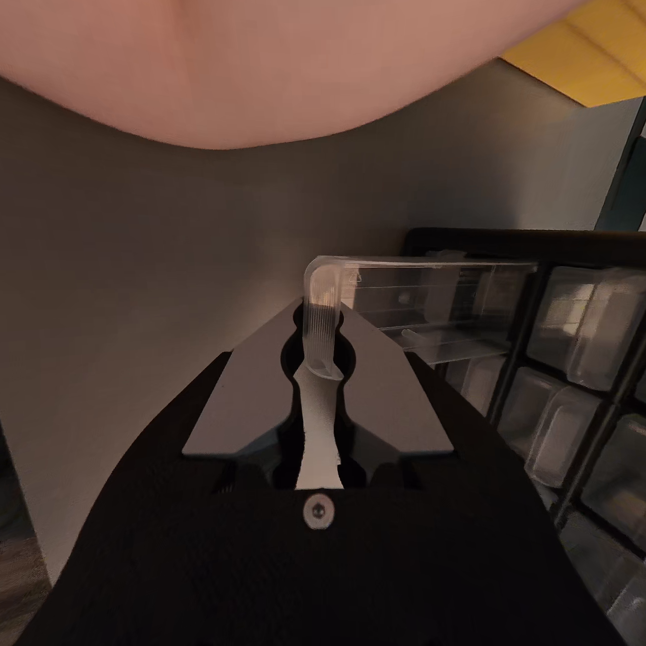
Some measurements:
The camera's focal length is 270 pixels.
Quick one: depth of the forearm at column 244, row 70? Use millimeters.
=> Approx. 97 mm
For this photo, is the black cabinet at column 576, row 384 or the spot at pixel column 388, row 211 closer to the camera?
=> The black cabinet at column 576, row 384
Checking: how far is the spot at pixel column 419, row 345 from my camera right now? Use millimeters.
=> Approx. 165 mm
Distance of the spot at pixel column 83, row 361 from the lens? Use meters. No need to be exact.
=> Approx. 0.17 m
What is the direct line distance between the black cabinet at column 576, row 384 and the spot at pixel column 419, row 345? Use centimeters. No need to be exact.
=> Approx. 8 cm
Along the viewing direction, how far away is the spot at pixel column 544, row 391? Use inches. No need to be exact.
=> Approx. 6 in
